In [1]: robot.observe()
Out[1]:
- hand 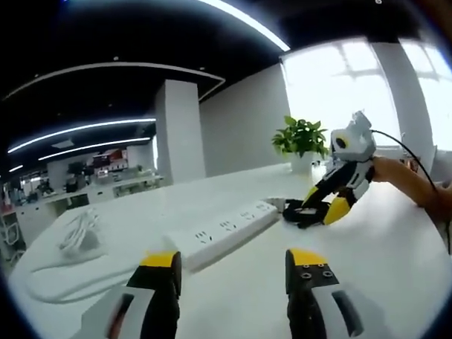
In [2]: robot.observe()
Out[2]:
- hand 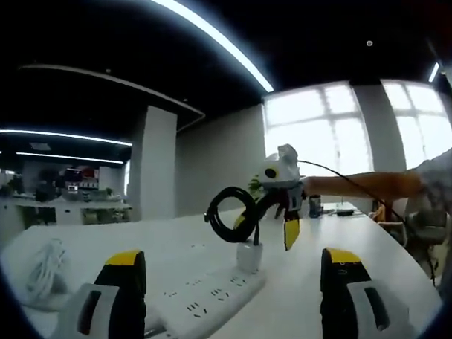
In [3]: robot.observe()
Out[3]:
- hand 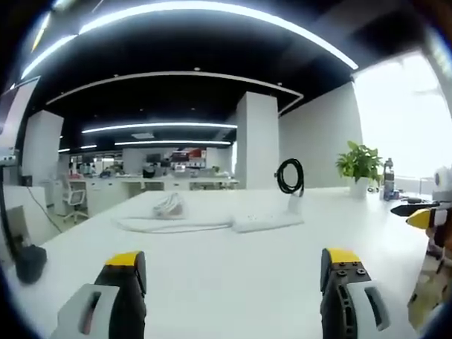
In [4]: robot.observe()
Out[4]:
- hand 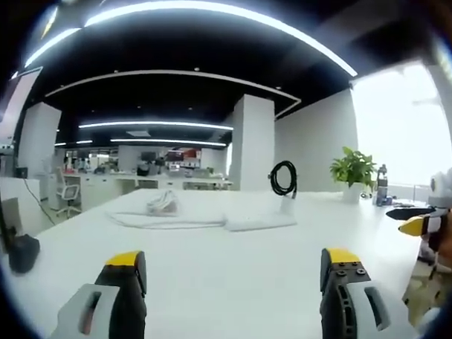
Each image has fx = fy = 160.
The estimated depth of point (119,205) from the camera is 47 cm.
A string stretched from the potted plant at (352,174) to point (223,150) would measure 451 cm.
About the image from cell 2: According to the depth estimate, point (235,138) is 293 cm from the camera.
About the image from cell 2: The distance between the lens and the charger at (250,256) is 23 cm.
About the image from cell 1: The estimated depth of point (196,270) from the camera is 16 cm.
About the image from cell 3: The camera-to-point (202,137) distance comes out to 539 cm.
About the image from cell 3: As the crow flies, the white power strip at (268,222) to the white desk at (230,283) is 22 cm.
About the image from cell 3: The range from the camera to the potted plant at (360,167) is 70 cm.
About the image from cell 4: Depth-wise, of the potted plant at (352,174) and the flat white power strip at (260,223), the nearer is the flat white power strip.
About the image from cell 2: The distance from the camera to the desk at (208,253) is 40 cm.
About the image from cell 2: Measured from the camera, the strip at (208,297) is 16 cm away.
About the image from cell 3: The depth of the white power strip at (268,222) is 35 cm.
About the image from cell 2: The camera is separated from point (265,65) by 202 cm.
